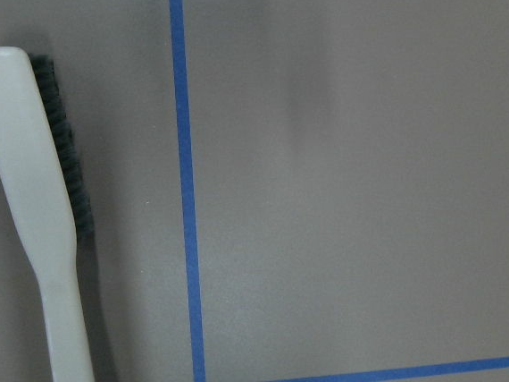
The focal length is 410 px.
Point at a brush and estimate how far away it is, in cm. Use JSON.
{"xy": [29, 129], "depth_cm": 27.3}
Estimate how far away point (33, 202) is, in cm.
27.6
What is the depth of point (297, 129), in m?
0.331
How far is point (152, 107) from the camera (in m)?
0.321
